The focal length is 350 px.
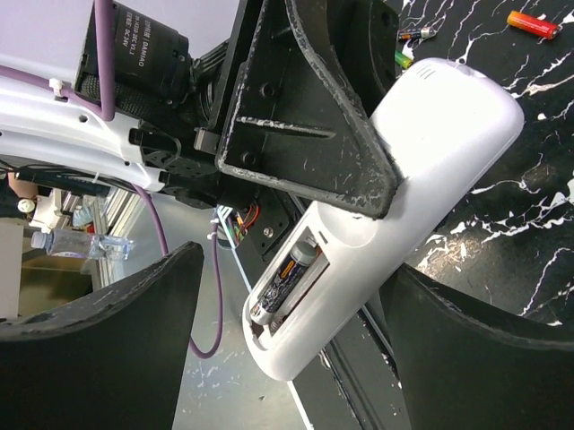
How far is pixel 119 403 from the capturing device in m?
0.076

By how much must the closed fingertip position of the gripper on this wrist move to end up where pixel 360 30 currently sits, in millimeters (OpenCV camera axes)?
(35, -109, 17)

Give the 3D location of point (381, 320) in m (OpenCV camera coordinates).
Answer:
(0.091, 0.102, 0.352)

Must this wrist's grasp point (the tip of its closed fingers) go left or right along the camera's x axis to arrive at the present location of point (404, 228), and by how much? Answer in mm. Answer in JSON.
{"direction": "right", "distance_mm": 37}

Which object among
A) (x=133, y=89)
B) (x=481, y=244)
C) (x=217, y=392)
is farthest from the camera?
(x=217, y=392)

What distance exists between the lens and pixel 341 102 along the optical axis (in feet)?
0.390

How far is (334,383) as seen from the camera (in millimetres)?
368

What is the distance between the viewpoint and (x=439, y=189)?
0.341 ft

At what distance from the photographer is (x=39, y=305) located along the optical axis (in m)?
2.352

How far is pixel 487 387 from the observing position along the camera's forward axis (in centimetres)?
7.2

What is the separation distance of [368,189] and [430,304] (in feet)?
0.122

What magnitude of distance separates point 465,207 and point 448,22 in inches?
7.73

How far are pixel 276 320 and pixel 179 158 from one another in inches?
6.69

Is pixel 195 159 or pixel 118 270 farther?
pixel 118 270

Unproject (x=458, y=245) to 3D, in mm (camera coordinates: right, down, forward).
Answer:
(149, 24, 311)

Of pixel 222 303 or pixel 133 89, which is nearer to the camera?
pixel 133 89

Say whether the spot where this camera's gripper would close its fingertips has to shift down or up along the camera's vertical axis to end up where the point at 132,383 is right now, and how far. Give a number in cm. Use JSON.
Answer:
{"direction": "down", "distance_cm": 1.9}

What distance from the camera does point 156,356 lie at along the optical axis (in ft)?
0.321

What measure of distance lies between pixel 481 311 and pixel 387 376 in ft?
0.915

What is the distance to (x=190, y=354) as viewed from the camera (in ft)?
1.823

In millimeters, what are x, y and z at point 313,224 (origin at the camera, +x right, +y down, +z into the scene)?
(9, 2, 137)

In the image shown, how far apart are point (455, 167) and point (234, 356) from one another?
452 mm

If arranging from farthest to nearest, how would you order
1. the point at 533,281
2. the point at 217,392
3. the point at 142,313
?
1. the point at 217,392
2. the point at 533,281
3. the point at 142,313

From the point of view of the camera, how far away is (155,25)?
199 millimetres

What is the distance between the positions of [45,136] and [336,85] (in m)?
0.267

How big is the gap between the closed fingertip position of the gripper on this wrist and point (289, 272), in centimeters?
0.7
